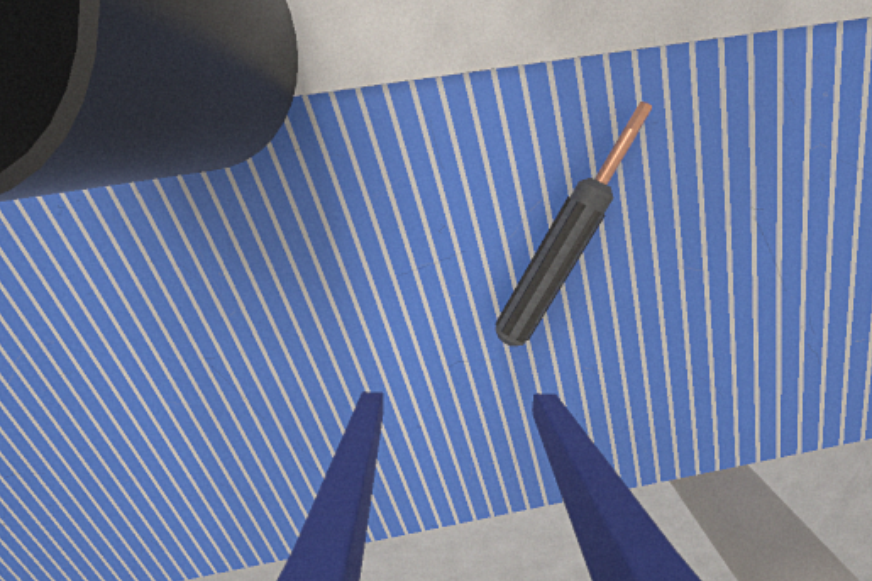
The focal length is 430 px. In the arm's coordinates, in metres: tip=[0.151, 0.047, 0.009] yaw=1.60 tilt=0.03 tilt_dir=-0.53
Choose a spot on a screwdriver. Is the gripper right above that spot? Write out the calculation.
Screwdriver: at (564, 243)
Where the gripper would land: (446, 277)
Error right in the picture ≈ 0.047 m
Error up in the picture ≈ 0.021 m
Picture right, in the arm's axes = (cos(yaw), sin(yaw)) = (cos(1.60), sin(1.60)) = (-0.029, 1.000)
Picture up, in the arm's axes = (-sin(yaw), cos(yaw)) = (-1.000, -0.029)
Move = error right * picture right + error up * picture up = 0.047 * (-0.029, 1.000) + 0.021 * (-1.000, -0.029) = (-0.022, 0.046) m
New position = tip + move = (0.151, 0.047) + (-0.022, 0.046) = (0.129, 0.093) m
Length of the move = sqrt((-0.022)^2 + 0.046^2) = 0.051 m
Lined up (within 0.02 m)? 0.051 >= 0.02, so no
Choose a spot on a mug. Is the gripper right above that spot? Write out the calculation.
Mug: at (9, 44)
Where the gripper would land: (446, 277)
Error right in the picture ≈ -0.145 m
Error up in the picture ≈ 0.085 m
Picture right, in the arm's axes = (cos(yaw), sin(yaw)) = (cos(1.60), sin(1.60)) = (-0.029, 1.000)
Picture up, in the arm's axes = (-sin(yaw), cos(yaw)) = (-1.000, -0.029)
Move = error right * picture right + error up * picture up = -0.145 * (-0.029, 1.000) + 0.085 * (-1.000, -0.029) = (-0.081, -0.147) m
New position = tip + move = (0.151, 0.047) + (-0.081, -0.147) = (0.070, -0.100) m
Length of the move = sqrt((-0.081)^2 + (-0.147)^2) = 0.168 m
Lined up (within 0.02 m)? 0.168 >= 0.02, so no
